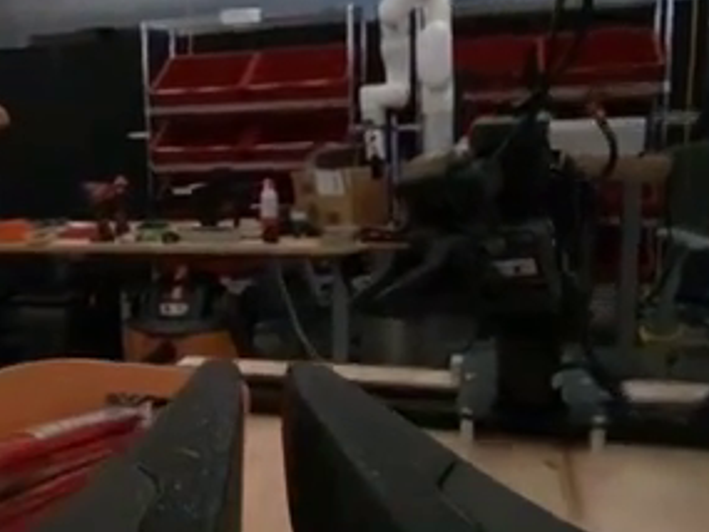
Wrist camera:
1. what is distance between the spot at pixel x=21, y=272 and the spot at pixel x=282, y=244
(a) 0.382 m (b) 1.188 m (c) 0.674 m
b
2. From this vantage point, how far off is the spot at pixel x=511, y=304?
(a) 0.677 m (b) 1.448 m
a
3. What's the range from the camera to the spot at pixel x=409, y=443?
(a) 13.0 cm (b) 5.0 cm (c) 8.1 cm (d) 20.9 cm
c
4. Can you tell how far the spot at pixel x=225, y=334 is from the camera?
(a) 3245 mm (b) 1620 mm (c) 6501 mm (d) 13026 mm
a
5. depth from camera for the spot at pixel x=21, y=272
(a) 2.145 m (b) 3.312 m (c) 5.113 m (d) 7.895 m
b
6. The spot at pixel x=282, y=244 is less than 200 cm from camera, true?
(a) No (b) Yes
a
